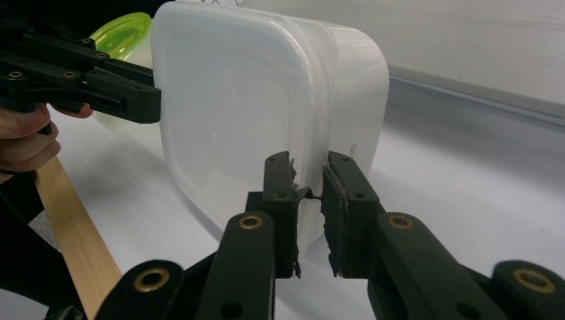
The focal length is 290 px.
[request] Locate any container with one point. Return JSON.
[reply] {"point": [267, 106]}
[request] quick check: pixel <417, 212> or pixel <120, 135> closer to cam? Return JSON.
[reply] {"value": "pixel <417, 212>"}
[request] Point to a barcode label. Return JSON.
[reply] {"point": null}
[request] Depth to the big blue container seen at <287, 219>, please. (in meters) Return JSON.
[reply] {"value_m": null}
